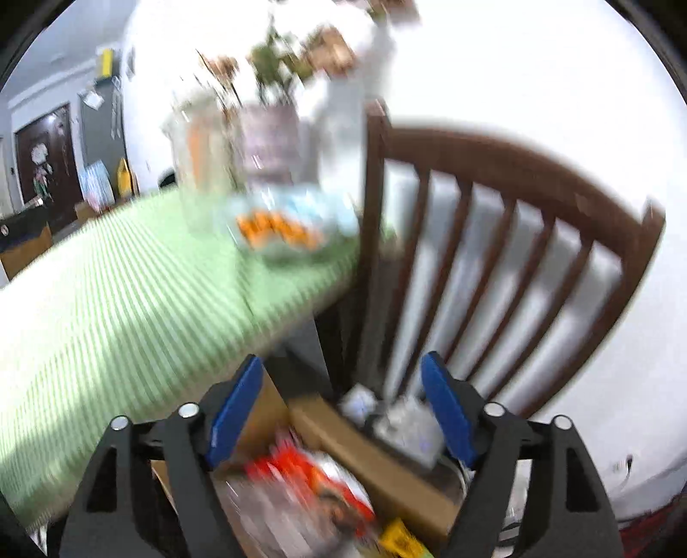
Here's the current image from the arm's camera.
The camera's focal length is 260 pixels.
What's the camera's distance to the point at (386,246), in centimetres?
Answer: 47.2 cm
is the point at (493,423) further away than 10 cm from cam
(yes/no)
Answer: no
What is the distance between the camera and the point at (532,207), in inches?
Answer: 8.9 in
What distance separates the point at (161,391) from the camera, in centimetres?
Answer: 20.2 cm
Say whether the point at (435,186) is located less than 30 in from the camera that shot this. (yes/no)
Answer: yes
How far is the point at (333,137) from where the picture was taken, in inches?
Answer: 18.8 in
